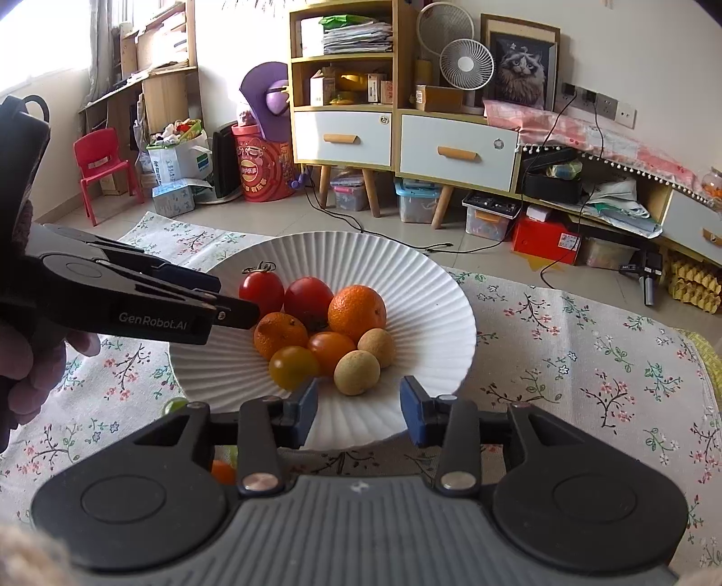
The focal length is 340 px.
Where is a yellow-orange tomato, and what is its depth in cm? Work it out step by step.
Position in the image: (293, 368)
Edge pixels: (271, 379), (314, 354)
Size in pixels = sqrt((314 - 271)**2 + (379 - 354)**2) = 50 px
Actual size ~ 3.0 cm
Distance from the camera = focal length * actual size / size in pixels = 340 * 3.0 / 50 = 20.4 cm
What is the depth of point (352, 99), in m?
1.034
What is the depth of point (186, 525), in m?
0.038
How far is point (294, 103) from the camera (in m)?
1.012
